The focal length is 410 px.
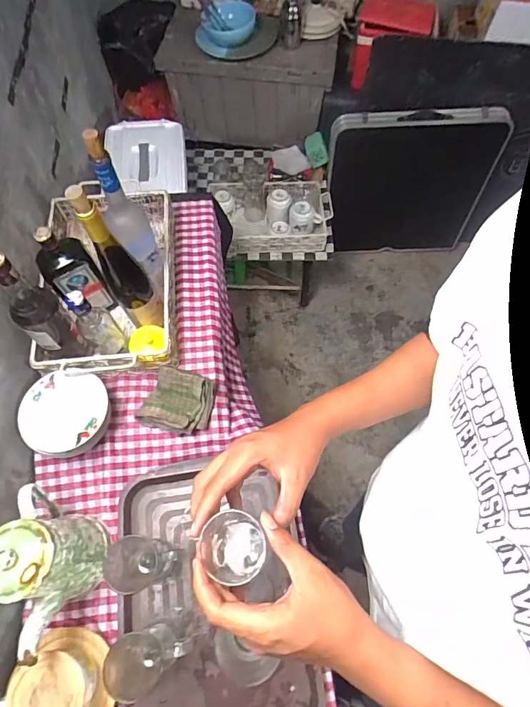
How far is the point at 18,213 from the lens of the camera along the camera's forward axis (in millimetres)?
819

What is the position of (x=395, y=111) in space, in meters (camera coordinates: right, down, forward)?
(0.454, -0.844, 1.428)

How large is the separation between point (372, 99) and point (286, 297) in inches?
31.96

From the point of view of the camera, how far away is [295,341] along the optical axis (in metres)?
1.751

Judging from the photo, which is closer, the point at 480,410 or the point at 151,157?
the point at 480,410

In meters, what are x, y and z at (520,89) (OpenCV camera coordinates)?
(0.851, -0.879, 1.367)

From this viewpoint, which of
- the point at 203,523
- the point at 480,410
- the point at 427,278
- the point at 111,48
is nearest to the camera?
the point at 480,410

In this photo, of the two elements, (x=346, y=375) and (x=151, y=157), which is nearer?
(x=151, y=157)

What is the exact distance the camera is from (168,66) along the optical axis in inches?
56.67

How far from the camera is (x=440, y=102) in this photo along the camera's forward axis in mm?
1403

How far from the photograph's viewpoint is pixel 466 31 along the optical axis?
1456 millimetres

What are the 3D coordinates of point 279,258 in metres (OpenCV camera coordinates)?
(0.051, -0.334, 1.437)

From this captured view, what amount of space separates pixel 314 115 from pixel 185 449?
4.551 ft

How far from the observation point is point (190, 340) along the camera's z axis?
0.852 m

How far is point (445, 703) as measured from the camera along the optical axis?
0.303m

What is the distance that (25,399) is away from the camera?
72.7cm

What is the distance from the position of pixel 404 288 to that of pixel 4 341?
1.604 meters

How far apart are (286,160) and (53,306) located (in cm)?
111.7

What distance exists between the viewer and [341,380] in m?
1.673

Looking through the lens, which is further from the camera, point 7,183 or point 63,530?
point 7,183

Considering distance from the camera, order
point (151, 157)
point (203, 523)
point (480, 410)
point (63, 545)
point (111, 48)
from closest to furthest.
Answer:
point (480, 410), point (203, 523), point (63, 545), point (151, 157), point (111, 48)

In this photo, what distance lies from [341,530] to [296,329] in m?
0.825

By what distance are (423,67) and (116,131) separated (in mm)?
1029
